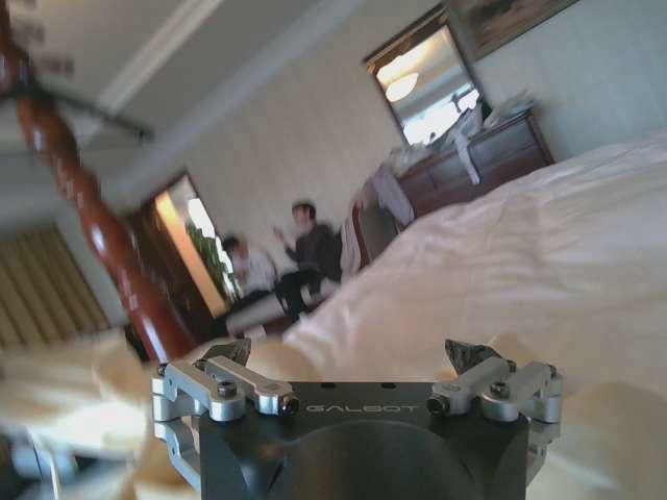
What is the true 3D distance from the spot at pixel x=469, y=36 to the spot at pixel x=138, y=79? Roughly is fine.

2.6 metres

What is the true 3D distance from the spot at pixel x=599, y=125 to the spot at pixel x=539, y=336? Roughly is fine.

3.2 metres

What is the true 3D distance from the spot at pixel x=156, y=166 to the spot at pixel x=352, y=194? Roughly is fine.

2.5 metres

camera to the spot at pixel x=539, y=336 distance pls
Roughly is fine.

0.4 metres

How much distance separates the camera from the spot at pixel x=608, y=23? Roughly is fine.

2.7 metres

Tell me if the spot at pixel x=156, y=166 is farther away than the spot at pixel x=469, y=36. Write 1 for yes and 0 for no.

1

